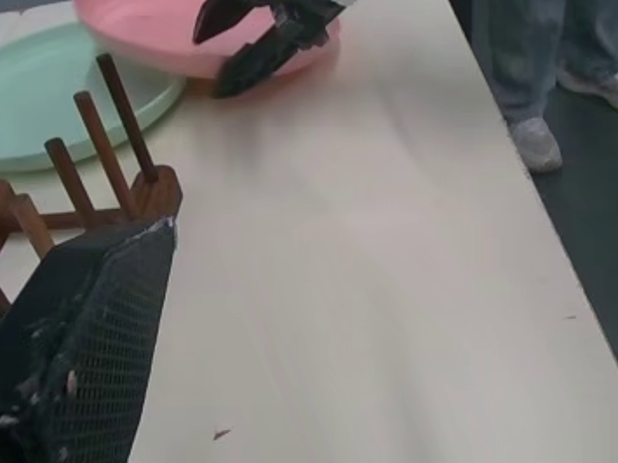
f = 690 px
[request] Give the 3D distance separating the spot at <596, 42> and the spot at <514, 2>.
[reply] About 33.8cm.
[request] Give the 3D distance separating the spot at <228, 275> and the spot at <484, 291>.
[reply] About 12.5cm.
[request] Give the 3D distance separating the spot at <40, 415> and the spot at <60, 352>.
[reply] About 0.7cm.
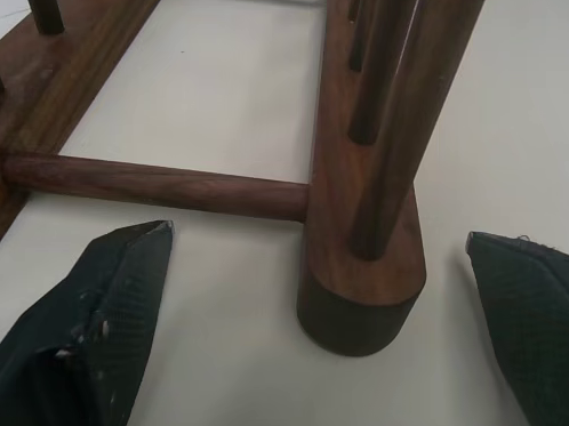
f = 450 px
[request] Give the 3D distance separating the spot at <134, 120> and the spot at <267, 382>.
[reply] About 9.5cm.
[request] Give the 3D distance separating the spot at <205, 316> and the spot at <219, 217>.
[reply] About 2.8cm.
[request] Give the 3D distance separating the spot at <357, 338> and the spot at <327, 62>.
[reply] About 8.2cm.
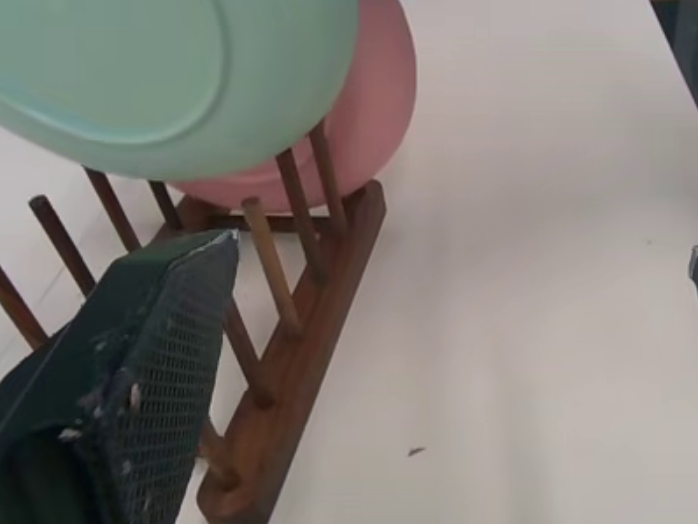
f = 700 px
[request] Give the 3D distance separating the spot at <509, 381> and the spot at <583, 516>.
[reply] About 6.6cm.
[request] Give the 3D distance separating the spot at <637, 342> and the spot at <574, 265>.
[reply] About 5.6cm.
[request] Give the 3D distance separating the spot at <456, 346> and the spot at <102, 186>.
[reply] About 17.6cm.
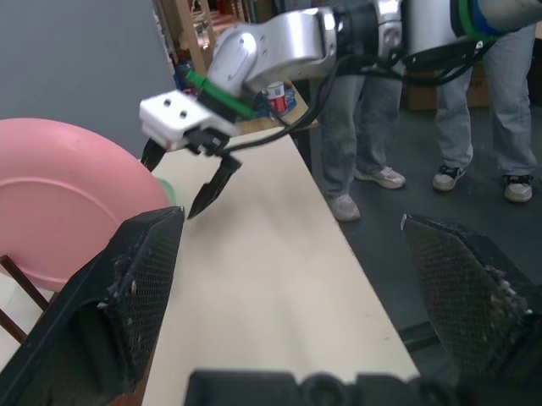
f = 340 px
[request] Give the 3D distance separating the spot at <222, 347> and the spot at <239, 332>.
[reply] About 1.9cm.
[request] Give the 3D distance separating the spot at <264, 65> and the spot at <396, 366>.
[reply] About 27.1cm.
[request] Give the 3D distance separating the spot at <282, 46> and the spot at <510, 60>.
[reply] About 117.0cm.
